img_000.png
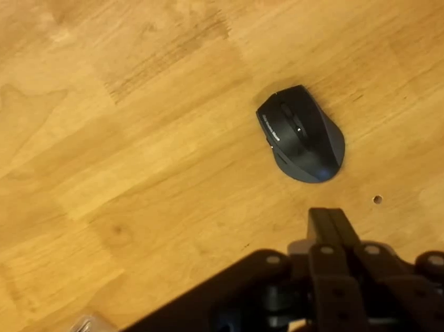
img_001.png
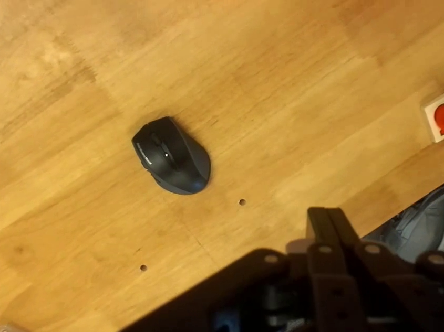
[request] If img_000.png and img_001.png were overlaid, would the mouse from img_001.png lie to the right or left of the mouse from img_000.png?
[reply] left
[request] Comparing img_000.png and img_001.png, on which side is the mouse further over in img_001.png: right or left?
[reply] left
